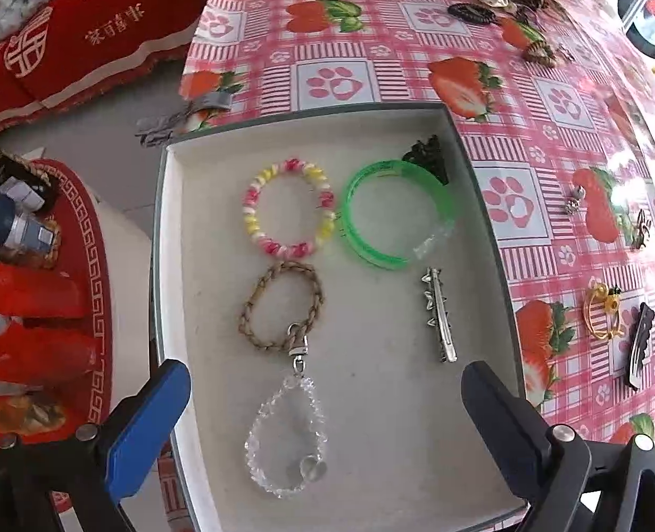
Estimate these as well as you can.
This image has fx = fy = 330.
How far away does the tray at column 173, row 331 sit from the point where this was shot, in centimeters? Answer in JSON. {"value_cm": 18.8}
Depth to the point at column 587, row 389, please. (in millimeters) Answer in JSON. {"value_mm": 190}
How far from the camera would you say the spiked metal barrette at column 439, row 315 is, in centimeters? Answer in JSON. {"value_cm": 19.6}
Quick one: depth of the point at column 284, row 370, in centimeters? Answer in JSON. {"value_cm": 19.4}
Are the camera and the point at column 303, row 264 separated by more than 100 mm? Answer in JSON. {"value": true}
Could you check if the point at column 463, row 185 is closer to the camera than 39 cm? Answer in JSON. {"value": true}
